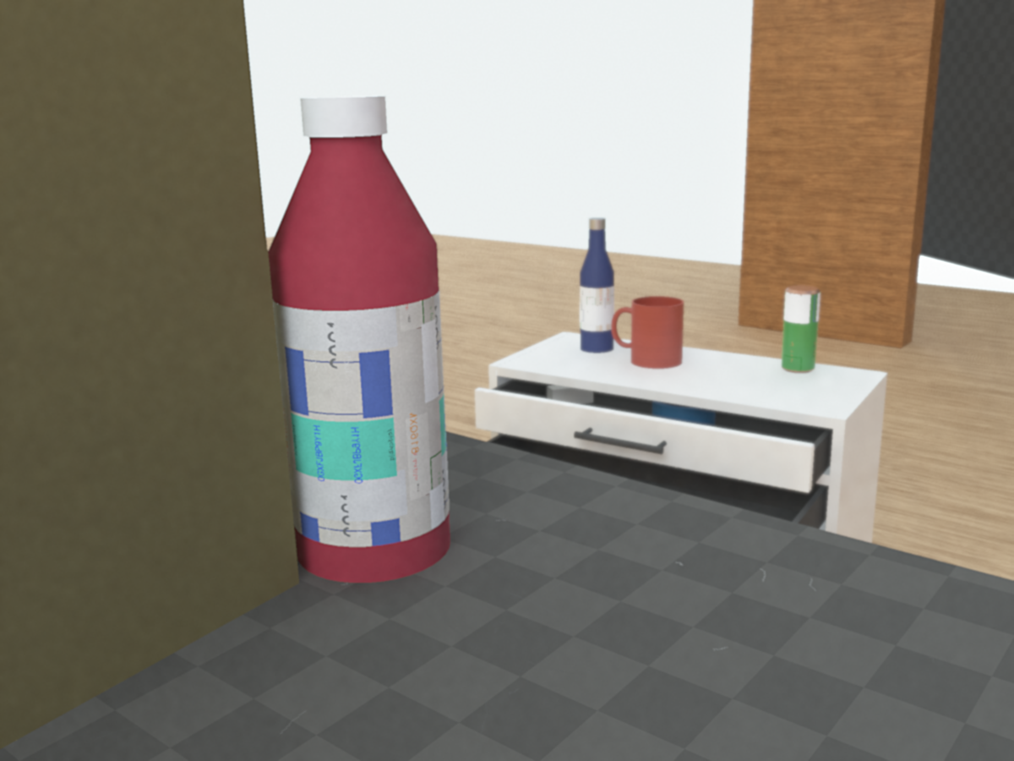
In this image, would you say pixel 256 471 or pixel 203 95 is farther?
pixel 256 471

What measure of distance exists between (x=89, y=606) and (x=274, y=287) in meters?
0.124

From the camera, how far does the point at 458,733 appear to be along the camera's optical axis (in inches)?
11.12

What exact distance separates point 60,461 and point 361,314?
10.7 centimetres

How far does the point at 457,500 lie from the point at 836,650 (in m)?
0.181

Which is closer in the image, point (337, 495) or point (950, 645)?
point (950, 645)

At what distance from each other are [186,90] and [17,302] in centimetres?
8.2

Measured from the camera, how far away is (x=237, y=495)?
1.113 ft

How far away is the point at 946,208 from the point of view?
15.784 feet

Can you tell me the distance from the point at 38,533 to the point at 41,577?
1.3 centimetres

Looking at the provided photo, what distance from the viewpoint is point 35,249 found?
267 millimetres

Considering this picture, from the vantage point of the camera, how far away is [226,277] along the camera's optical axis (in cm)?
32.1

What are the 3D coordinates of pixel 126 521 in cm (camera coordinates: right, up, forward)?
(-11.7, -4.3, 30.4)

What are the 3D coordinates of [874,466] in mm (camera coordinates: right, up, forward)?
(589, -138, 1579)

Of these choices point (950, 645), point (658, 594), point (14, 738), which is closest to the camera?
point (14, 738)

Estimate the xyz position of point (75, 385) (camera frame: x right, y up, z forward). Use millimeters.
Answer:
(-124, -2, 283)

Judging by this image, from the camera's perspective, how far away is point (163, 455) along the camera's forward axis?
12.26 inches

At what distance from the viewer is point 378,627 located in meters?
0.339

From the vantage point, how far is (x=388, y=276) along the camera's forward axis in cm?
34.0

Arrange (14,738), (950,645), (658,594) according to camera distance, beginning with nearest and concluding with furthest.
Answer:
(14,738)
(950,645)
(658,594)

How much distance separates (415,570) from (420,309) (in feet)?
0.329

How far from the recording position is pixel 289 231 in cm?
34.4
